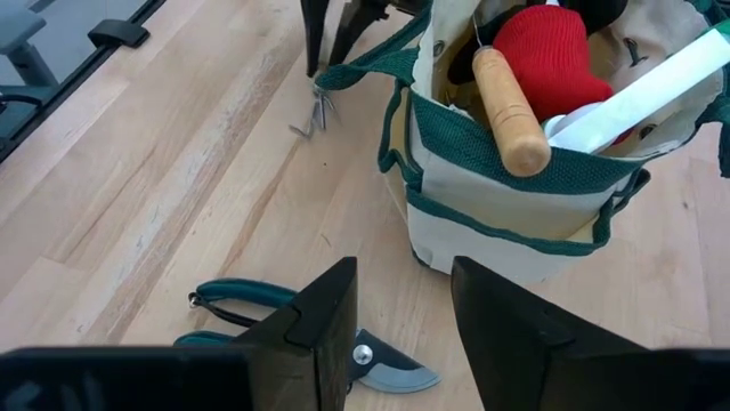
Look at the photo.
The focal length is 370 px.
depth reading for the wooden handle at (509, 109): 14.3cm
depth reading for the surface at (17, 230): 27.9cm
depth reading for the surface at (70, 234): 27.7cm
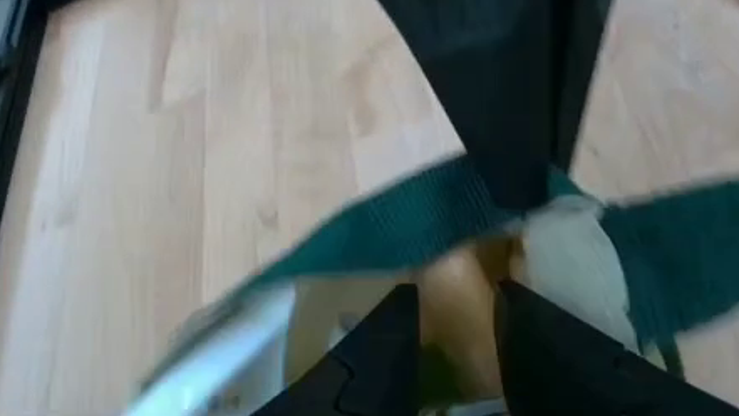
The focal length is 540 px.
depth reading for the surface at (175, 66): 37.2cm
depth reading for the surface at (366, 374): 6.9cm
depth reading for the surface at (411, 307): 9.2cm
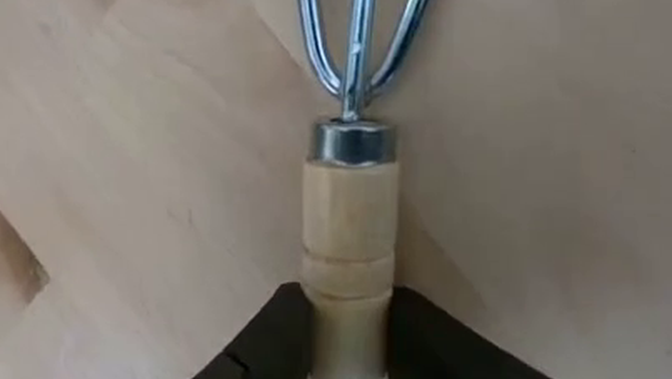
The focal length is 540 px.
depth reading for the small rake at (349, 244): 9.3cm
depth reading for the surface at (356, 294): 9.4cm
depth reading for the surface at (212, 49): 10.7cm
